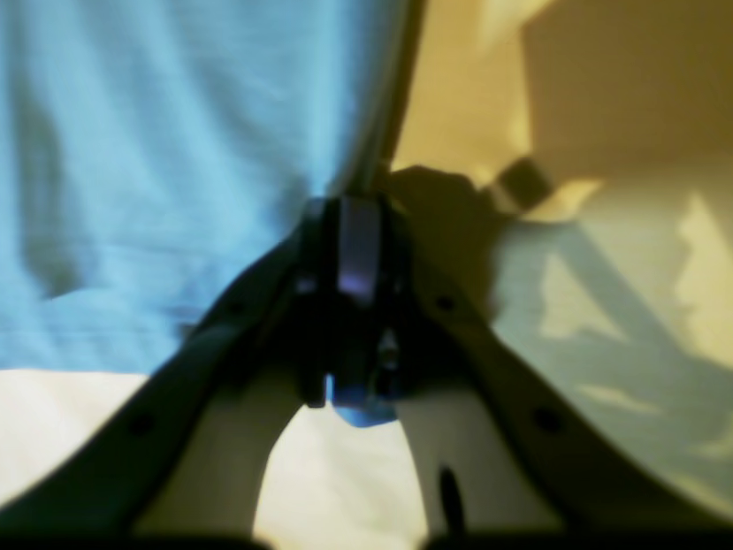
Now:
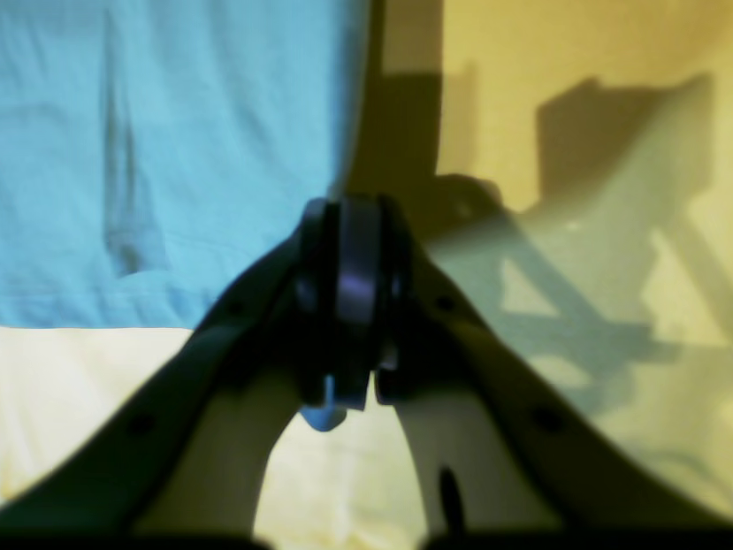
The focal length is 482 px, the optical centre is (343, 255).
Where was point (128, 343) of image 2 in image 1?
[95, 387]
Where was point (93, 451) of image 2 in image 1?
on the gripper
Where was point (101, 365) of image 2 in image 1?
[70, 410]
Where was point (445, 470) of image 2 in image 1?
on the gripper
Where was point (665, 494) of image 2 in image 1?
on the gripper
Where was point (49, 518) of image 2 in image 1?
on the gripper
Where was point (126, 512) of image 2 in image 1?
on the gripper
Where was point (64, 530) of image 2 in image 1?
on the gripper
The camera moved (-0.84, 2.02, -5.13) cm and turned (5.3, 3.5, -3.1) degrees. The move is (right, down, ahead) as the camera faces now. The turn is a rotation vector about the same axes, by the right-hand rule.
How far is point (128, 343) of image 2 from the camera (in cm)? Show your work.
In image 1: (95, 387)
Lens distortion: small
Corrected for the turn = (95, 387) rotated by (-5.3, -3.5, 3.1) degrees = (40, 426)
Parallax in x = 40 − 128 = -88 px
Pixels from centre = 40 − 343 = -303 px
Depth = (focal length × move right − pixels from centre × move ahead) / parallax = (482 × (-0.84) − (-303) × (-5.13)) / (-88) = (-404.88 − 1554.39) / (-88) = -1959.27 / (-88) = 22.3 cm
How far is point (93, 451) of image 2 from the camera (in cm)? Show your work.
In image 1: it moves with the camera, so can't triangulate
Estimated depth ≈ 6.0 cm
